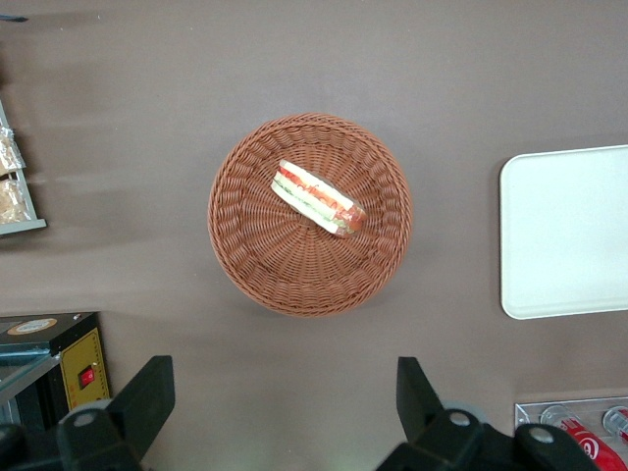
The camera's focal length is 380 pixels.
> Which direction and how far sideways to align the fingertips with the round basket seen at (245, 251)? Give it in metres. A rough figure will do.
0.10 metres to the left.
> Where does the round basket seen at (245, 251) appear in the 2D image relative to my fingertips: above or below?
Above.
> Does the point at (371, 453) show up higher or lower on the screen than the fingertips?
Lower.
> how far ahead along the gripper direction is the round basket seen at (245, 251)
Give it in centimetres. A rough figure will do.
43 centimetres.
